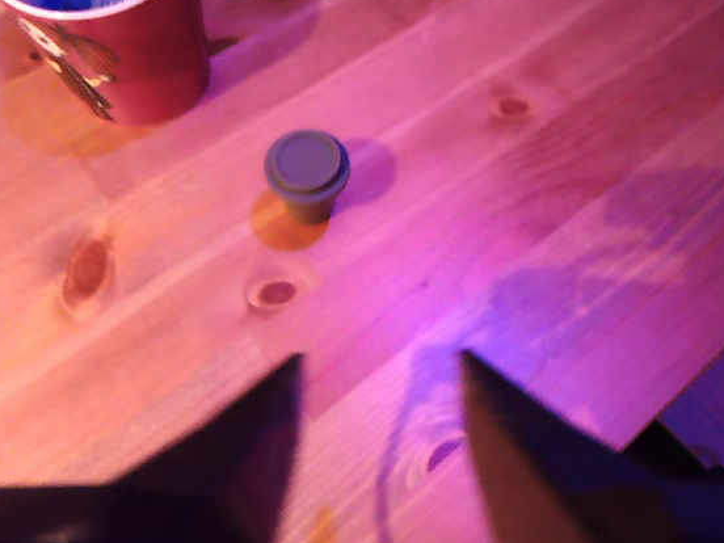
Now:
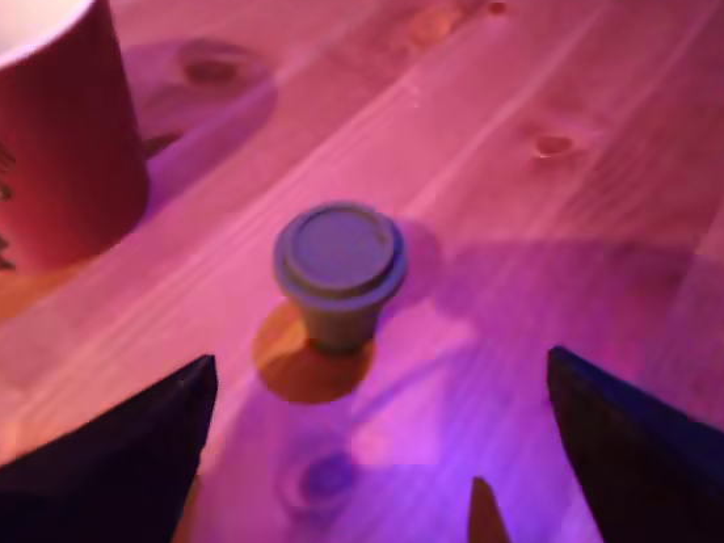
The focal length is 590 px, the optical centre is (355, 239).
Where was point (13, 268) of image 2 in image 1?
[114, 120]
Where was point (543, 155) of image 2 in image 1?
[501, 114]
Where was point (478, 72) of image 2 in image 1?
[482, 29]
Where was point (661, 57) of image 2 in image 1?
[644, 45]
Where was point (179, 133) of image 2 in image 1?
[238, 37]
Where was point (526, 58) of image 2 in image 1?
[528, 23]
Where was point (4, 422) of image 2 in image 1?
[98, 216]
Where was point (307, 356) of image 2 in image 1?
[284, 220]
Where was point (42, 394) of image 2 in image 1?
[122, 205]
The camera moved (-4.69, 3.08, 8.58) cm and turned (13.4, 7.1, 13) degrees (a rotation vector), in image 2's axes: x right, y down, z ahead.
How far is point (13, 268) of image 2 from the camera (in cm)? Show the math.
Same point in image 1: (114, 120)
Lens distortion: small
Without the rotation = (114, 120) rotated by (-13.4, -7.1, -13) degrees = (20, 324)
Shift in y = 324 - 268 = 56 px
Pixels from centre = 324 - 239 = 85 px
Depth = (focal length * move down - pixels from centre * move ahead) / shift = (590 * 3.08 - 85 * 8.58) / 56 = (1817.2 - 729.3) / 56 = 1087.9 / 56 = 19.4 cm
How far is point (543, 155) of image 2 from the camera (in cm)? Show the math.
Same point in image 1: (501, 114)
Lens distortion: small
Without the rotation = (501, 114) rotated by (-13.4, -7.1, -13) degrees = (408, 234)
Shift in x = 408 - 543 = -135 px
Pixels from centre = 408 - 355 = 53 px
Depth = (focal length * move right - pixels from centre * move ahead) / shift = (590 * (-4.69) - 53 * 8.58) / (-135) = (-2767.1 - 454.74) / (-135) = -3221.84 / (-135) = 23.9 cm
